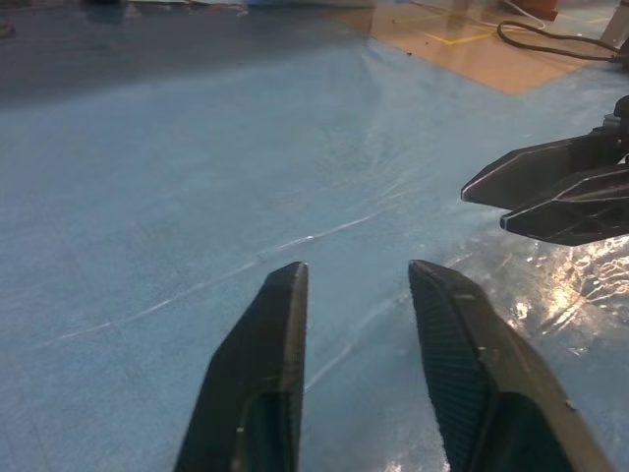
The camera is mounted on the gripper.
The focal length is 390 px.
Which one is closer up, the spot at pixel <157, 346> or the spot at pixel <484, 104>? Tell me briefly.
The spot at pixel <157, 346> is in front.

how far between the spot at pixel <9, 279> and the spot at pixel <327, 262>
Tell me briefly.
Approximately 15.7 cm.

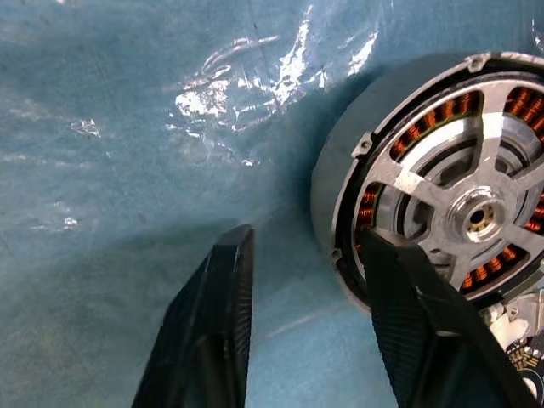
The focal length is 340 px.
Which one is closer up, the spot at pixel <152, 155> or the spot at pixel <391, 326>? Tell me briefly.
The spot at pixel <391, 326> is in front.

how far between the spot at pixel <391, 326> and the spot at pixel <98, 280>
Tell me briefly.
Approximately 8.8 cm.

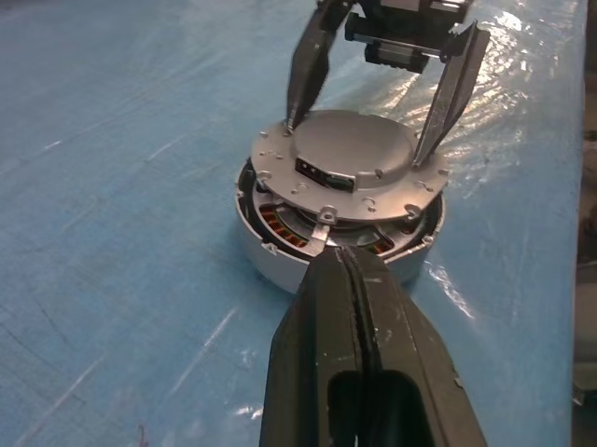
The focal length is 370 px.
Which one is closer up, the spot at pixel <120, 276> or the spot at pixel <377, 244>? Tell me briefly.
The spot at pixel <377, 244> is in front.

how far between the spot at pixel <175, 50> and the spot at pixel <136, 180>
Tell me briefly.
Approximately 18.6 cm.

